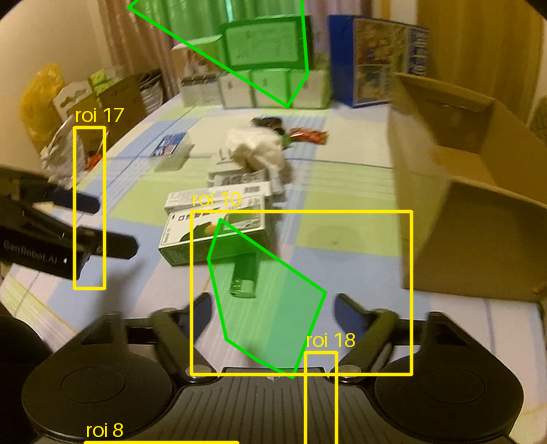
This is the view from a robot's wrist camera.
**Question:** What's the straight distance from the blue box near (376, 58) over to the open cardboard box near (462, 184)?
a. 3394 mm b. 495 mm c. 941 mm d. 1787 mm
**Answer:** b.

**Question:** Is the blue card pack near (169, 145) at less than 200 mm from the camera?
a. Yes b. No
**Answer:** b.

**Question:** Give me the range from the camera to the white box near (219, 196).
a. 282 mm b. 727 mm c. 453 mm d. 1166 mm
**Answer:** a.

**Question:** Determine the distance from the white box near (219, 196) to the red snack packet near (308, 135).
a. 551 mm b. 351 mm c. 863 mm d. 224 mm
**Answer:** d.

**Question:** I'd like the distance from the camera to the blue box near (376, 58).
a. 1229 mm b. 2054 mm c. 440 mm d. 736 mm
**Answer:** c.

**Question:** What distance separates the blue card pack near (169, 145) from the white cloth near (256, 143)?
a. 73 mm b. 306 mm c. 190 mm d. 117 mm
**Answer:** c.

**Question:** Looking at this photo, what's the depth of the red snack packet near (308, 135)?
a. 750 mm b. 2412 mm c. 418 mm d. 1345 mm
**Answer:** c.

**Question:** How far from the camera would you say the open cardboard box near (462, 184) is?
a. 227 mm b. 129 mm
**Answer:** b.

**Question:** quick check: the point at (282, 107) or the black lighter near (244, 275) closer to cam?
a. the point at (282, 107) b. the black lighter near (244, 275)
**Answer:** b.

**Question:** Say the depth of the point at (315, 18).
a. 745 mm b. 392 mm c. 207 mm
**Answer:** b.

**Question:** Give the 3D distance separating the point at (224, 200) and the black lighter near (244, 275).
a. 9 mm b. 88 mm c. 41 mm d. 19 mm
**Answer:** b.

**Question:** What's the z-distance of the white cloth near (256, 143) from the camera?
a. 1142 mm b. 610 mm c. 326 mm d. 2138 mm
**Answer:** c.

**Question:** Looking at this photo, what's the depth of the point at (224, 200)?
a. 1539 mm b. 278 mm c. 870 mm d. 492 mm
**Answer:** b.

